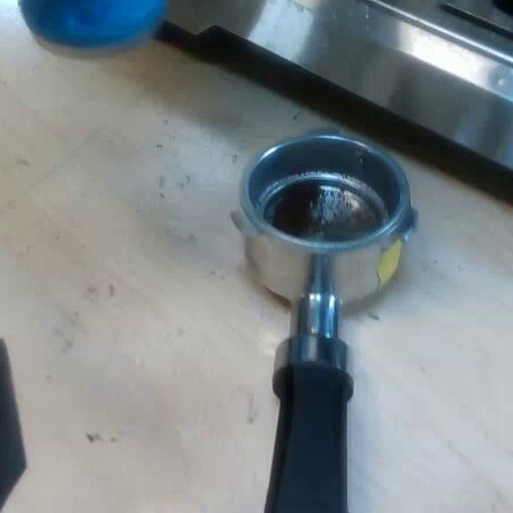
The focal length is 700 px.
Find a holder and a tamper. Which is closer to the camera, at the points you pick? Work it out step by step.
Holder: pixel (326, 220), depth ≈ 25.8 cm
Tamper: pixel (90, 1), depth ≈ 23.0 cm
Compare the depths: 23.0 < 25.8
Closer: tamper
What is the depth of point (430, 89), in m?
0.272
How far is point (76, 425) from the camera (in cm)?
22.7
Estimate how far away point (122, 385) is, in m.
0.236
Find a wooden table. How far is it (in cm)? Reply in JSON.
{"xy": [102, 249], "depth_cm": 27.0}
